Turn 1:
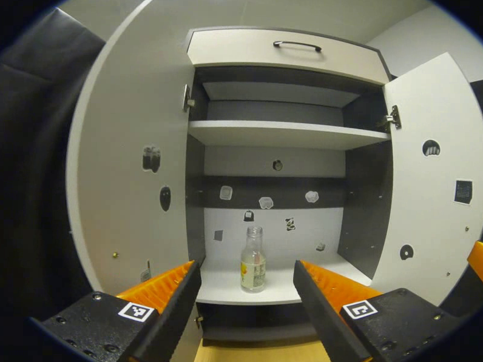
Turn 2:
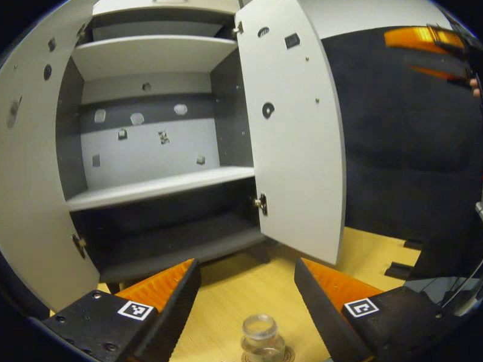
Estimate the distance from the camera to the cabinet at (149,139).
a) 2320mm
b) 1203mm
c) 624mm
c
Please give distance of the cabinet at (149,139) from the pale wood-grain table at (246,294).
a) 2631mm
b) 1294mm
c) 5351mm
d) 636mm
d
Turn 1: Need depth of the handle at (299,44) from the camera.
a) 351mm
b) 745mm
a
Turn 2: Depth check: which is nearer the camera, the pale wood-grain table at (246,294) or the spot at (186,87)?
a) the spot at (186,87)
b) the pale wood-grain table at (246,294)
b
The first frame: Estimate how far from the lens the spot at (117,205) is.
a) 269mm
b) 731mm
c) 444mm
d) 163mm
d
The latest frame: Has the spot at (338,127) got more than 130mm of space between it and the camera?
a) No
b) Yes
b
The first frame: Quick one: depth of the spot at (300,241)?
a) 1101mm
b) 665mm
b
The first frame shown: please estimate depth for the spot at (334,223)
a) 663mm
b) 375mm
a
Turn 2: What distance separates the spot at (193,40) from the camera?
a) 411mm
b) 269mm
a
